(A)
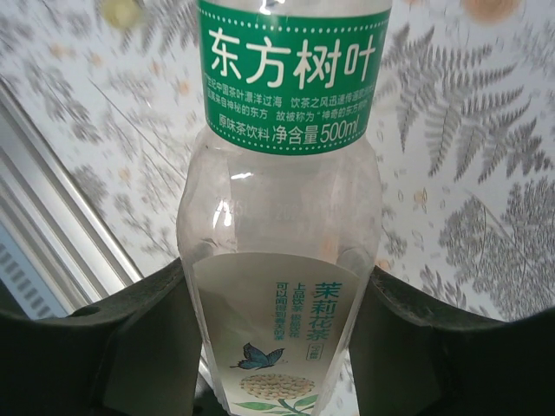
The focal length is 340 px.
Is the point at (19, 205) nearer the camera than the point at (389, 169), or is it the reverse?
The point at (389, 169)
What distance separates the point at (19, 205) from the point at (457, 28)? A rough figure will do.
43 cm
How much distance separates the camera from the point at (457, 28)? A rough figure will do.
26 cm
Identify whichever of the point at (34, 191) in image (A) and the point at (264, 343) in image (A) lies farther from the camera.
The point at (34, 191) in image (A)
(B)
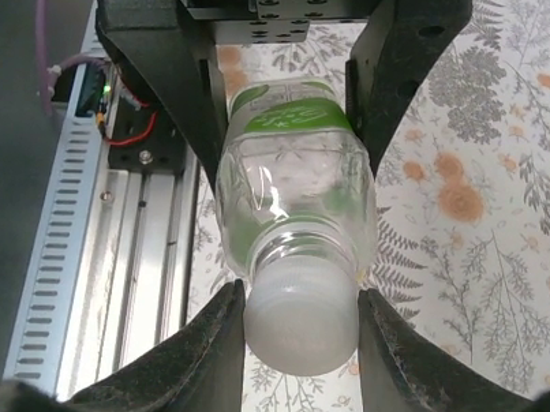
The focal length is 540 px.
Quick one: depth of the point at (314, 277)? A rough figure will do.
13 cm
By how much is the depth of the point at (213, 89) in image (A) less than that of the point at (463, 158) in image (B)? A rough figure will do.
48 cm
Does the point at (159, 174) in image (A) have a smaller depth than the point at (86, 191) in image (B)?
Yes
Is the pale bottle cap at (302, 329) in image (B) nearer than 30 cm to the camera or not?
Yes
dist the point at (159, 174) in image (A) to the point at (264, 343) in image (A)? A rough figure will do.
24 cm
